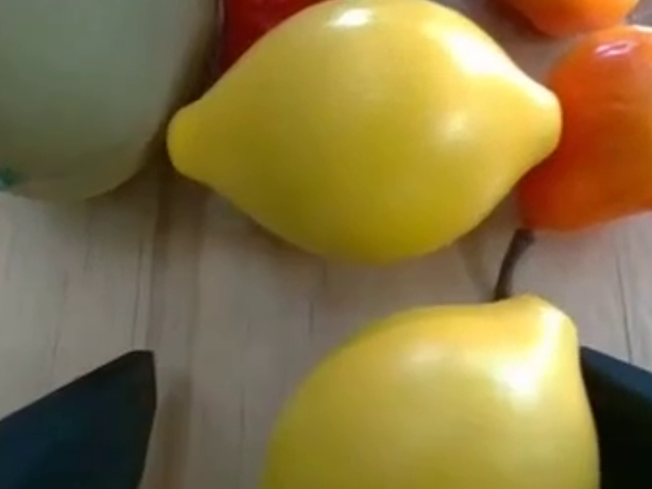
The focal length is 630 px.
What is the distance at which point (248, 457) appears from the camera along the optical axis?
11.0 centimetres

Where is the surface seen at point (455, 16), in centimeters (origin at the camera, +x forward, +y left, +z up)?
(9.9, -2.0, 3.5)

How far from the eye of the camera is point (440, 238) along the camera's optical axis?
9.9cm

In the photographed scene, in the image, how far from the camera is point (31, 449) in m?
0.067

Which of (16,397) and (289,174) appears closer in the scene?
(289,174)

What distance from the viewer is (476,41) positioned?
0.317ft

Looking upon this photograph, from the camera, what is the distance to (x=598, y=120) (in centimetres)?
10.1

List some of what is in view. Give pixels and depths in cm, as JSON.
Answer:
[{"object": "glossy yellow plastic pear", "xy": [432, 447], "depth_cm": 6.9}]

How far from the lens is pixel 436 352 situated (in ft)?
0.247

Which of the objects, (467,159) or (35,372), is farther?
(35,372)

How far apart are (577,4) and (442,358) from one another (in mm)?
81

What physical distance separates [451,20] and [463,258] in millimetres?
44

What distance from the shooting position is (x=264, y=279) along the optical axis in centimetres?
12.0

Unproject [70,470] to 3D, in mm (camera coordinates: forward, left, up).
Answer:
(73, 31, -27)

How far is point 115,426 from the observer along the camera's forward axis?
0.086 m

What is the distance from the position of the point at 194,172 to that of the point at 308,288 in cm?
3.1

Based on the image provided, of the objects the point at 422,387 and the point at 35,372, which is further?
the point at 35,372

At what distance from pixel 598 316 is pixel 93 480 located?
0.089 metres
